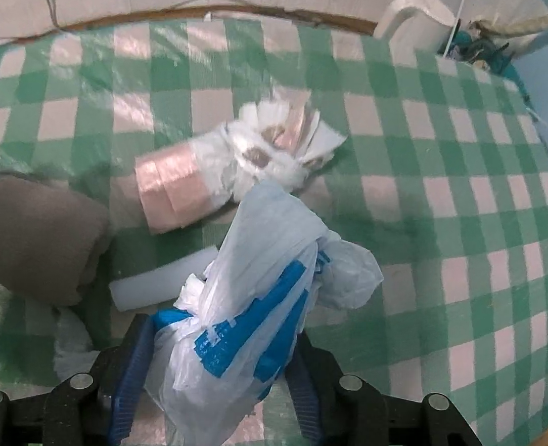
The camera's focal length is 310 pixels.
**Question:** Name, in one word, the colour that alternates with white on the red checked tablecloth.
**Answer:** Green

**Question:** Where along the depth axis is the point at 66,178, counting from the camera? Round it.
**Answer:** 17 cm

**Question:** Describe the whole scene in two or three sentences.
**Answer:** A dark gripper is at a crumpled white plastic bag with blue markings, above a checked green-and-white tablecloth. Behind the bag lie a pale tube-shaped item and a crumpled pink-and-white item, with a grey-brown object at the left edge. A few partly visible things sit beyond the far edge of the cloth.

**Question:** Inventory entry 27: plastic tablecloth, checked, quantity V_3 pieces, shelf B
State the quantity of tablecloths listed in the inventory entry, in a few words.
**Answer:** V_3 pieces

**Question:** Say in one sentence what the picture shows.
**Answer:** The picture shows a gripper at a crumpled plastic bag over a checked tablecloth with a few other items lying on it.

